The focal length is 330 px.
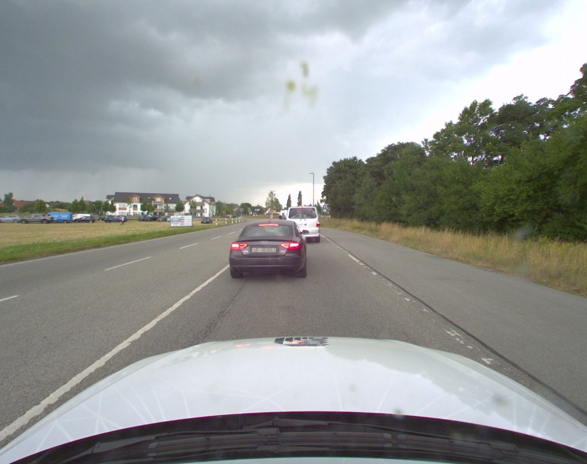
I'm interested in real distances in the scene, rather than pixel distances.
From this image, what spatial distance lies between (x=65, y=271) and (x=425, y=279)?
9.66 m

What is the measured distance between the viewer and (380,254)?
1251 cm

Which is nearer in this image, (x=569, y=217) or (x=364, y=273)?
(x=364, y=273)

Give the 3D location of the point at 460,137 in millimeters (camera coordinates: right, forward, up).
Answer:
(16062, 30676, 8945)

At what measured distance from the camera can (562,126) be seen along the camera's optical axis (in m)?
12.2

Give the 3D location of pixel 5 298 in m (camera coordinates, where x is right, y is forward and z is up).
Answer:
(-5.55, 6.44, -1.25)

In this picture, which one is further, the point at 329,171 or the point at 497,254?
the point at 329,171

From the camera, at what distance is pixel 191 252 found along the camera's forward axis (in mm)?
13714

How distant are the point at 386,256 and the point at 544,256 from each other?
461cm

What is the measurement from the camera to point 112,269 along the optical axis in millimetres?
9658

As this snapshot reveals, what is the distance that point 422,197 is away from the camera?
1044 inches

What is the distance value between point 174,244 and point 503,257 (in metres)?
15.0

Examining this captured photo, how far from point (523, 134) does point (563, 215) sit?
19.1 metres

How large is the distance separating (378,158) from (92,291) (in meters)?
54.4

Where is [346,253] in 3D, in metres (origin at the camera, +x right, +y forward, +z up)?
(2.05, 12.52, -0.79)

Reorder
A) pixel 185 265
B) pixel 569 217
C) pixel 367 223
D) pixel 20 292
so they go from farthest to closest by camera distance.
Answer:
pixel 367 223
pixel 569 217
pixel 185 265
pixel 20 292

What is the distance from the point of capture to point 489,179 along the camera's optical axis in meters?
17.7

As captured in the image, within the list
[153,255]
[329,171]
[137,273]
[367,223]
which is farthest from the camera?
[329,171]

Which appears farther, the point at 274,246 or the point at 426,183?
the point at 426,183

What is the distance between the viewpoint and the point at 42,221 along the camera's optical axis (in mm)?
63959

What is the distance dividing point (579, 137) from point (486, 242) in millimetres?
4834

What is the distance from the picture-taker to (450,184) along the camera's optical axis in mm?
22248

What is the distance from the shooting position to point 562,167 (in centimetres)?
1483
